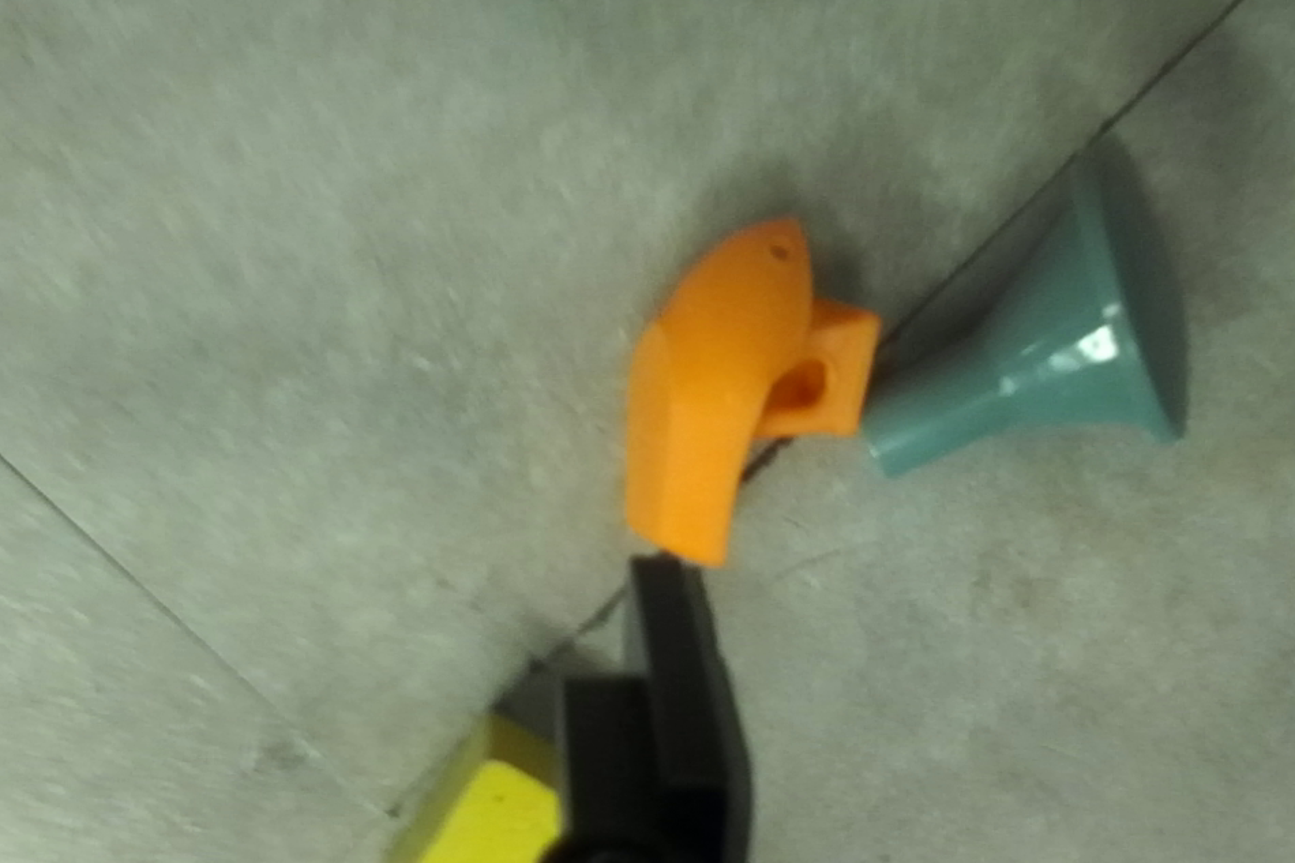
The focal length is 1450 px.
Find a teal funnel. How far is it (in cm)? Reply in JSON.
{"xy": [1069, 359], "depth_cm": 24.5}
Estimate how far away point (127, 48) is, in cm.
23.9
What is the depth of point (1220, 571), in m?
0.30
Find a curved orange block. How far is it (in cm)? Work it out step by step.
Position in the image: (751, 364)
Opposite edges: (627, 491), (824, 300)
Span in pixels = sqrt((824 - 627)**2 + (491 - 300)**2) = 274 px
Real span ~ 4.7 cm
Distance = focal length * real span / span in pixels = 1450 * 4.7 / 274 = 24.9 cm
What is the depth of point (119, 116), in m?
0.24
